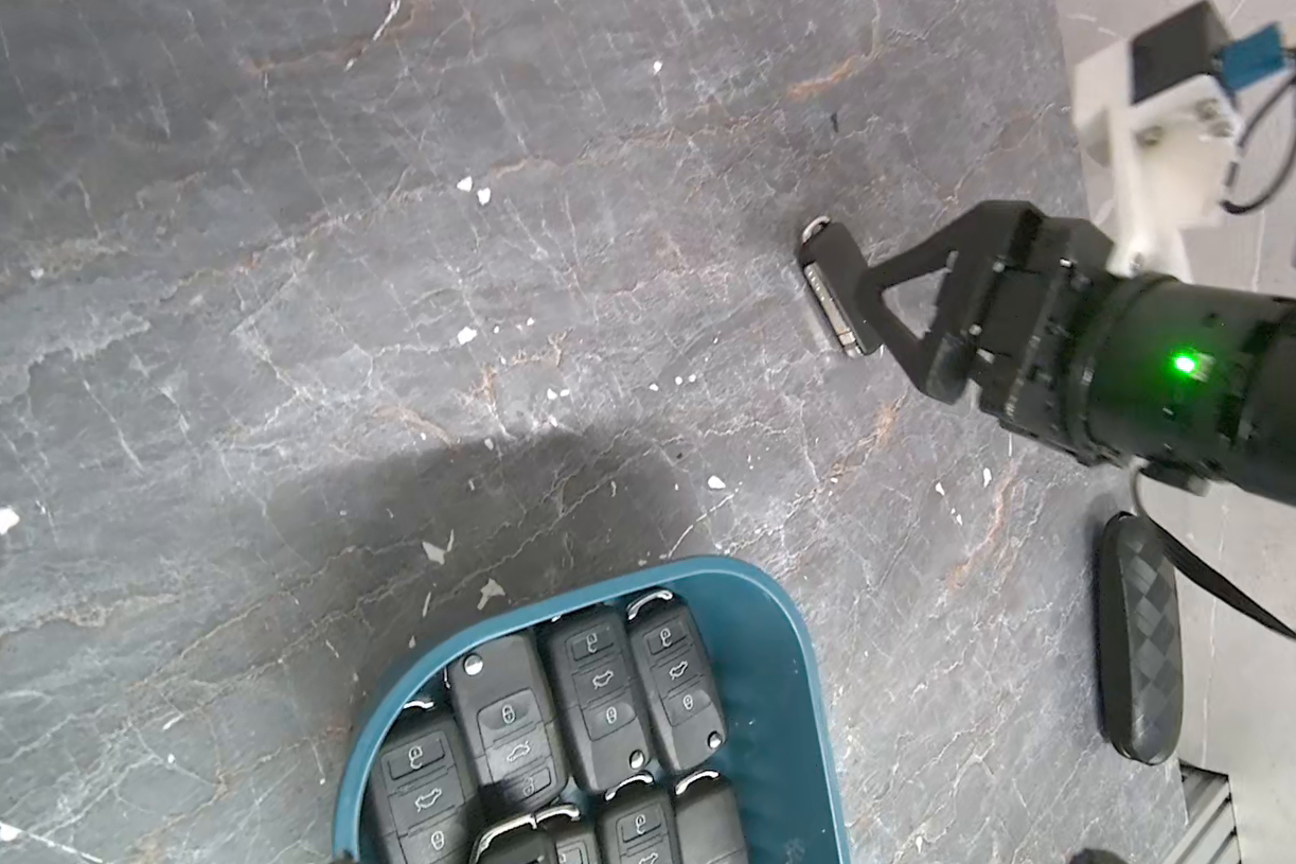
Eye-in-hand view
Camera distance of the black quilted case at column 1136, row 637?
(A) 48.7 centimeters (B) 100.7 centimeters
(A)
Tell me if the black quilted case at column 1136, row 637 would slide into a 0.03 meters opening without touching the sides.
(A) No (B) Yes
(A)
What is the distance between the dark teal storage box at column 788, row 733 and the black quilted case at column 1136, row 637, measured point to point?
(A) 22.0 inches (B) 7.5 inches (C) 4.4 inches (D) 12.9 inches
(D)
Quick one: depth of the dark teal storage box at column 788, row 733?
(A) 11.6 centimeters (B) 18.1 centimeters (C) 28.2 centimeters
(C)
